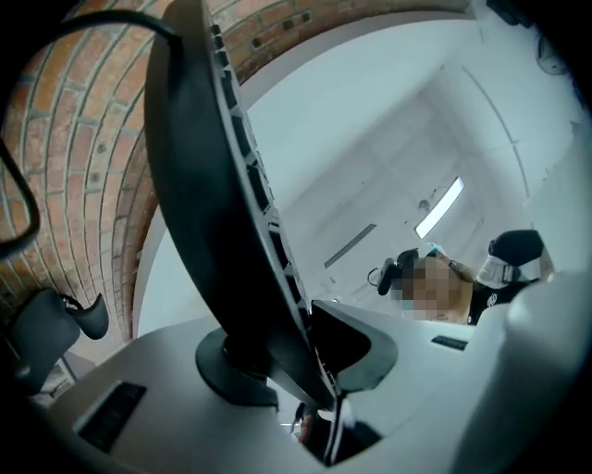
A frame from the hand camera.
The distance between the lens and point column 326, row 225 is 2.0 meters.
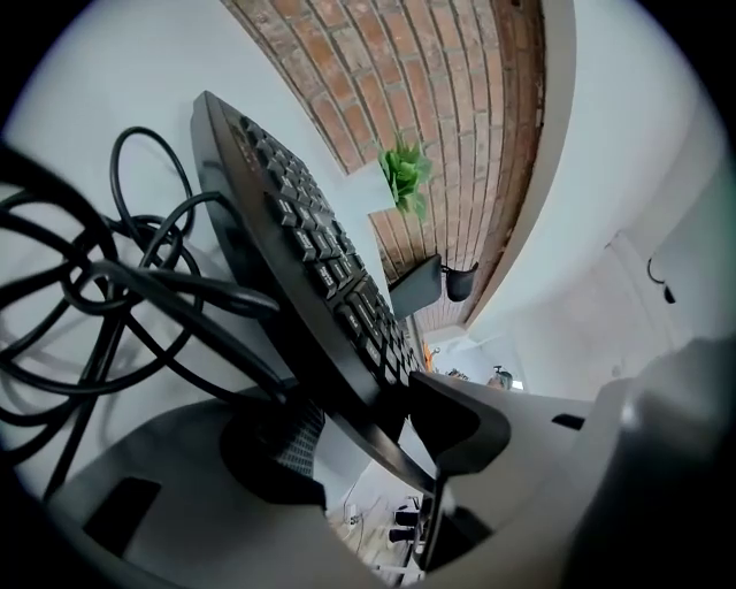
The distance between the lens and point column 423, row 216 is 0.4 meters.
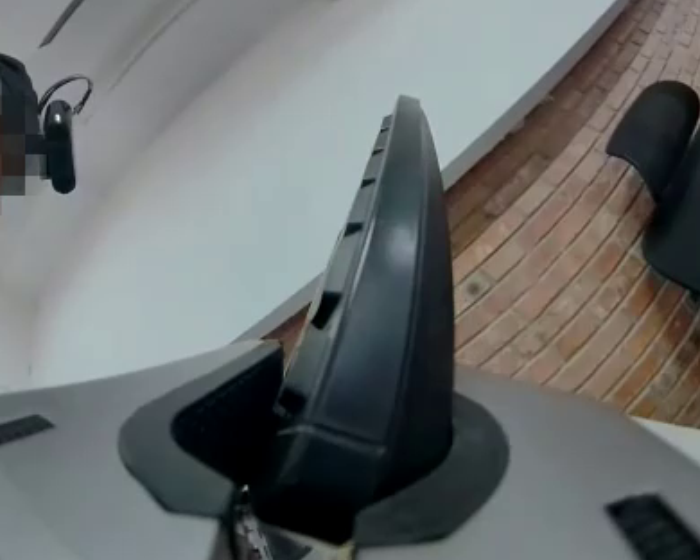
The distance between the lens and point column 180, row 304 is 0.8 meters.
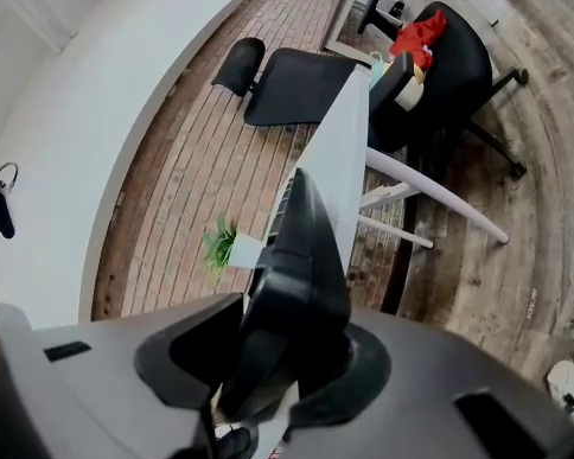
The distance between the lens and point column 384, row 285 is 0.8 meters.
